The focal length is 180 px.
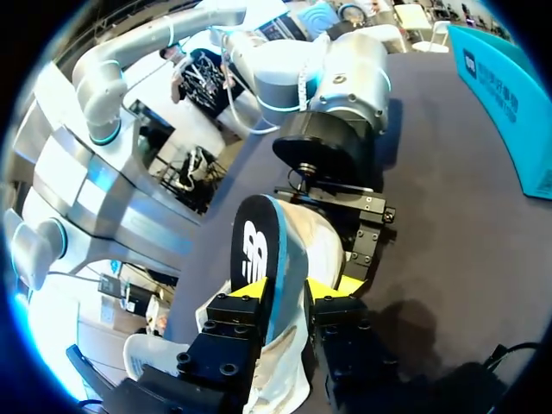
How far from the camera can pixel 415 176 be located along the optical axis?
7.42 inches

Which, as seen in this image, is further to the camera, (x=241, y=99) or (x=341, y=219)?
(x=241, y=99)

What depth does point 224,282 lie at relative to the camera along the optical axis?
0.940 feet

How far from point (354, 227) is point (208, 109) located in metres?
1.587

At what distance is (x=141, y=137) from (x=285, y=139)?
2.873 meters

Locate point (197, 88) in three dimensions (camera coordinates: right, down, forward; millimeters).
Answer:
(-740, -1005, 1085)

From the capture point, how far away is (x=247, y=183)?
0.395 m

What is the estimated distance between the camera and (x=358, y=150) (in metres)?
0.124

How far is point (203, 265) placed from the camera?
13.71 inches

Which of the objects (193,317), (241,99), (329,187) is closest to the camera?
(329,187)

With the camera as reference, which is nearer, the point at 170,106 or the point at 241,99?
the point at 241,99

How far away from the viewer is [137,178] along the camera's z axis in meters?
0.498

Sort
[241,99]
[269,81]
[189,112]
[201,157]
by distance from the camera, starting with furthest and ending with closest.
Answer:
1. [189,112]
2. [201,157]
3. [241,99]
4. [269,81]

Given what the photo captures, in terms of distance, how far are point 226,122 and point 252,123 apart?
24.1cm

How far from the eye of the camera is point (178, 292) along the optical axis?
1.174 feet

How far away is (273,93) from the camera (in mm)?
233

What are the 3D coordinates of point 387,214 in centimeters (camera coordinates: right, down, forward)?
(8.5, 0.2, 13.9)

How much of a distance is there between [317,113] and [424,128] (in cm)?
22.4

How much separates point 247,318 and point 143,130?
9.666 ft

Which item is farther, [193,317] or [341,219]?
[193,317]

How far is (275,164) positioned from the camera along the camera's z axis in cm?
36.9

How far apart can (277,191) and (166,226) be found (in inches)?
23.95

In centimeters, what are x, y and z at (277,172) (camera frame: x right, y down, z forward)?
(-2.2, -7.9, 35.2)
